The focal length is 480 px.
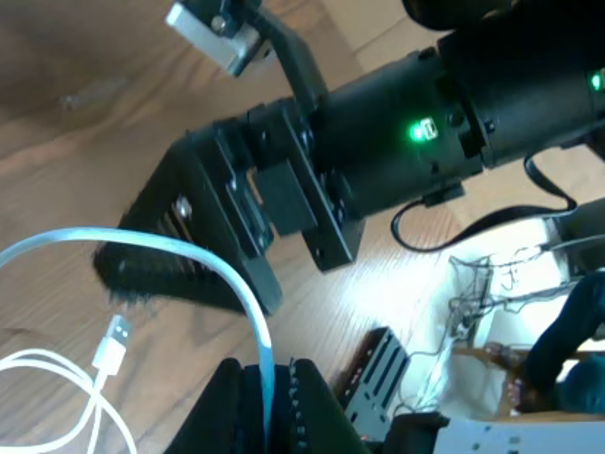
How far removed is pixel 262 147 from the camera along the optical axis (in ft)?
0.544

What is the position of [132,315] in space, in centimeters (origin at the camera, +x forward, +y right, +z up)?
(41.9, -15.3, -8.0)

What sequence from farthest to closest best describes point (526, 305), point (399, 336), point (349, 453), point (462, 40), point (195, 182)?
point (526, 305), point (399, 336), point (462, 40), point (195, 182), point (349, 453)

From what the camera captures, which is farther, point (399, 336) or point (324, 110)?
point (399, 336)

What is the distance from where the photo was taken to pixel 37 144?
40.2 centimetres

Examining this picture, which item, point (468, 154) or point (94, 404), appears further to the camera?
point (94, 404)

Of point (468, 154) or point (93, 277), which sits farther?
point (93, 277)

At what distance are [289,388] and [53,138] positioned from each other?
41.4cm

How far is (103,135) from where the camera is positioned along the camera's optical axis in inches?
17.71

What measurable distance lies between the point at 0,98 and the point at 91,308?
198 millimetres

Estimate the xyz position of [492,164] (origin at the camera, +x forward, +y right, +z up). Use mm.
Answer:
(181, 70, 23)

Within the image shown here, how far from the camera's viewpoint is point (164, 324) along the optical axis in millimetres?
438

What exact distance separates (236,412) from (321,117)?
5.51 inches

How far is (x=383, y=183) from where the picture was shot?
0.186m

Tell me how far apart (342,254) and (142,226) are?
0.240 ft

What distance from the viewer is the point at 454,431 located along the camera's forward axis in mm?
405

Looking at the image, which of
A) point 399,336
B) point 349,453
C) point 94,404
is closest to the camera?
point 349,453

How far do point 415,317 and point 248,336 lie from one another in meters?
0.322

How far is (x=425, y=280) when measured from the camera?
78.4 cm

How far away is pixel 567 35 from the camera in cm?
16.3

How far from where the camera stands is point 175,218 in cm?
16.4

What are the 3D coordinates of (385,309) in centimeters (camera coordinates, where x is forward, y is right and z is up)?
(68.8, 11.7, -11.7)

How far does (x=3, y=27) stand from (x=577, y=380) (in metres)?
1.726
